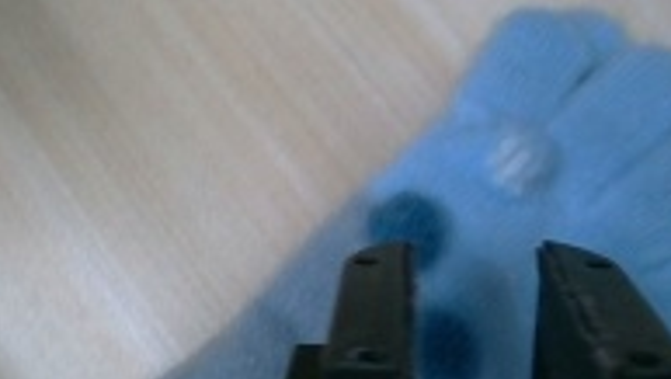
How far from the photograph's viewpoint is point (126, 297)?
15.7 cm

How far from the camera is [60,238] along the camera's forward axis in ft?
0.53

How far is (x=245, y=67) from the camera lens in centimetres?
16.4

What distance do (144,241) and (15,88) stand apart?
0.04m

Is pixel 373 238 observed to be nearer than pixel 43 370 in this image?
Yes

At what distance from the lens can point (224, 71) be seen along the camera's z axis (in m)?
0.16

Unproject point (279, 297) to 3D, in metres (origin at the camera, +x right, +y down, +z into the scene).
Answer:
(-0.009, 0.018, 0.124)

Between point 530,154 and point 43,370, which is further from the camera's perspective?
point 43,370

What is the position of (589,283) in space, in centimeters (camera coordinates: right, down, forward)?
(3.1, 1.1, 8.8)

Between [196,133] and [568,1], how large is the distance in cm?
8.2

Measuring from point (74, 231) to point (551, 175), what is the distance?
9.8 cm

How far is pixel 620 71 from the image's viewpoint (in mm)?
144

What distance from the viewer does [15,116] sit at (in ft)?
0.56

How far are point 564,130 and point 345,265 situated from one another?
63 millimetres

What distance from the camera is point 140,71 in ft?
0.55

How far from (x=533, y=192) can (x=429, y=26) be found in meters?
0.04

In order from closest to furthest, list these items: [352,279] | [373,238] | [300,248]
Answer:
1. [352,279]
2. [373,238]
3. [300,248]

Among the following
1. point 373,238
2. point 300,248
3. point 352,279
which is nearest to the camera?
point 352,279

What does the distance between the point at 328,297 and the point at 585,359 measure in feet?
0.17

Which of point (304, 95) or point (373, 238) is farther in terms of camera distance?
point (304, 95)

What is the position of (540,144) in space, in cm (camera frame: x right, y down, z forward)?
(3.7, -0.8, 13.5)

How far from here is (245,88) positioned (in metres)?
0.16

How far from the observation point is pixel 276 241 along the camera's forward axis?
0.15 meters
